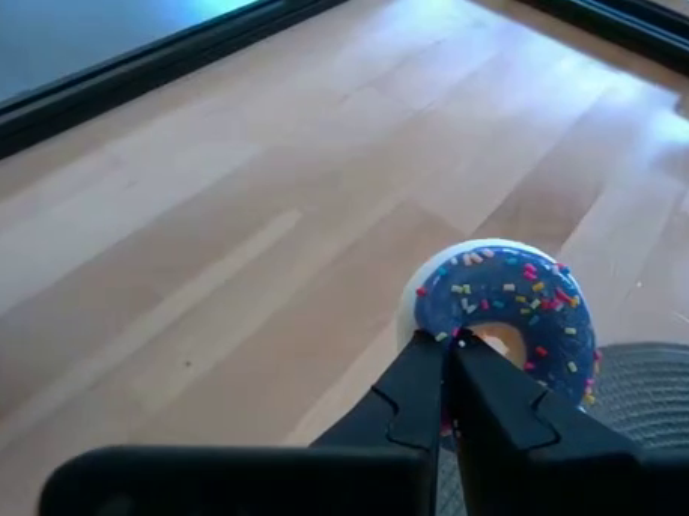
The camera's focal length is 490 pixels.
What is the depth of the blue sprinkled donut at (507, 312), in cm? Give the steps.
Physical size: about 4.4 cm
Opposite edges: (409, 280), (596, 338)
Apparent size = sqrt((596 - 409)^2 + (338 - 280)^2) = 196 px
Distance = focal length * physical size / apparent size = 490 * 4.4 / 196 = 11.0 cm
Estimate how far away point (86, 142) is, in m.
0.301
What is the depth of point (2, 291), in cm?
23.1
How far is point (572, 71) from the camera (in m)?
0.433
